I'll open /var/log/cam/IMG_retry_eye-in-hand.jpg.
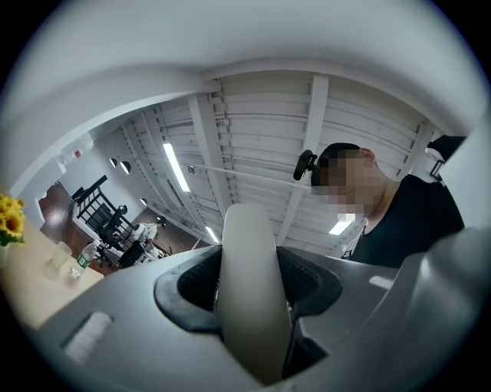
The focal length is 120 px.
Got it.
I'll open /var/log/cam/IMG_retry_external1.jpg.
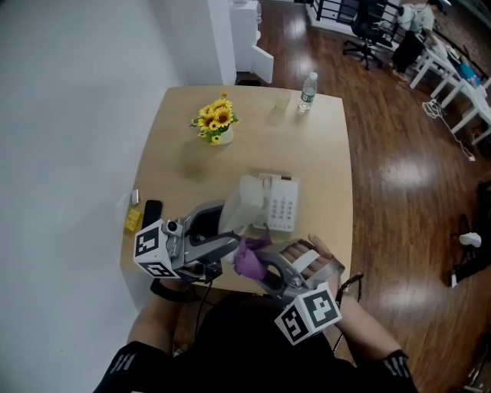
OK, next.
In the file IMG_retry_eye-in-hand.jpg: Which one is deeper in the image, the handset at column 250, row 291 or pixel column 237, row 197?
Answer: pixel column 237, row 197
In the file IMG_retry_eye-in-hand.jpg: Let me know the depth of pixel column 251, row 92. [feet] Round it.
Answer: 4
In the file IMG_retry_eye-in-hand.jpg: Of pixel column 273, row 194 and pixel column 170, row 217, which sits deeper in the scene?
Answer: pixel column 170, row 217
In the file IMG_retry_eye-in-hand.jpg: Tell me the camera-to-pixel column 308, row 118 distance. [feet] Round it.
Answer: 4
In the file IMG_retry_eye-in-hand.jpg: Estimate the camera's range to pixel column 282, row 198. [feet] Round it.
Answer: 8
